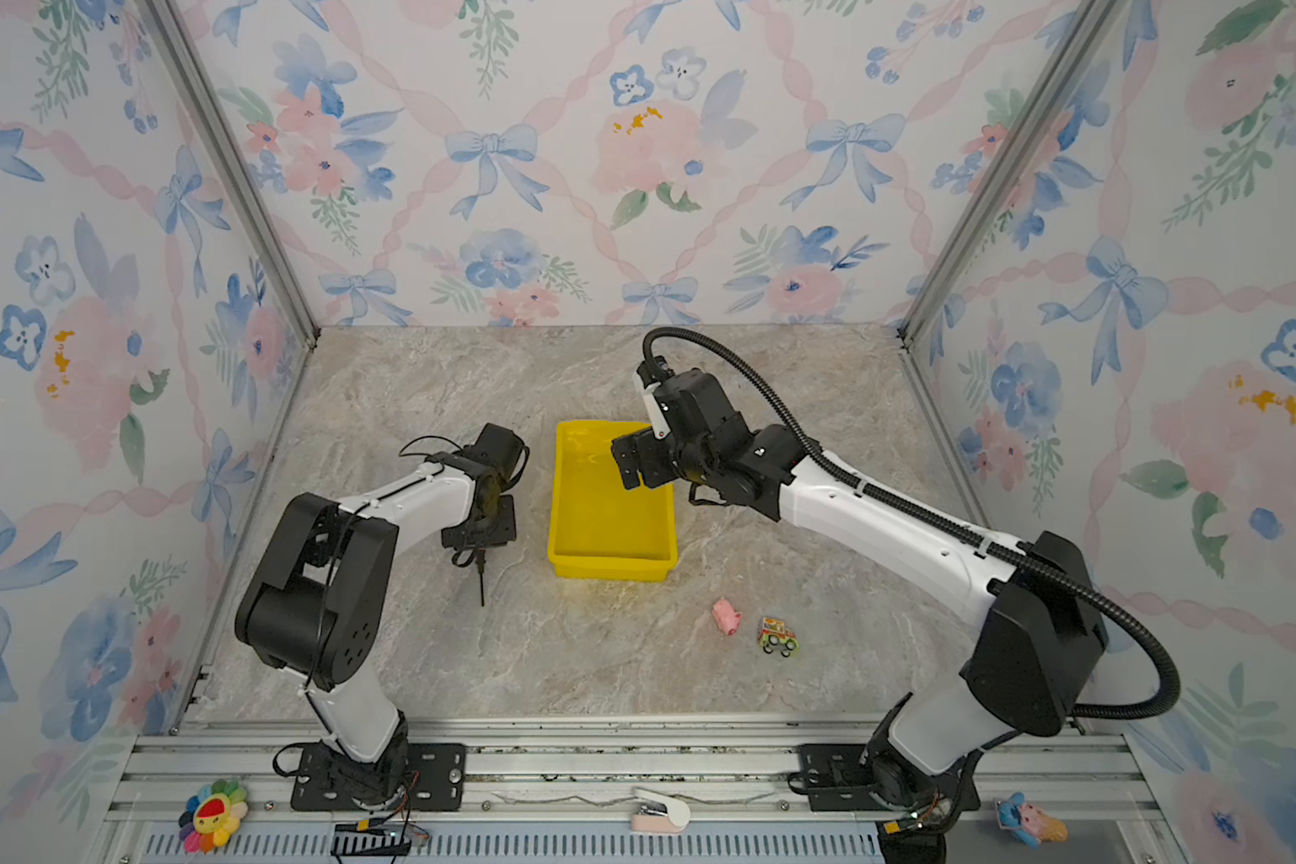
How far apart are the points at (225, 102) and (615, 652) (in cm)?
95.7
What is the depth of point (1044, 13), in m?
0.823
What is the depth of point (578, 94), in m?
0.913
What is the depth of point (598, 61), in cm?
88.3
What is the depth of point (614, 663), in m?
0.843
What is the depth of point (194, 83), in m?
0.859
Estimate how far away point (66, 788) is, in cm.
67.6
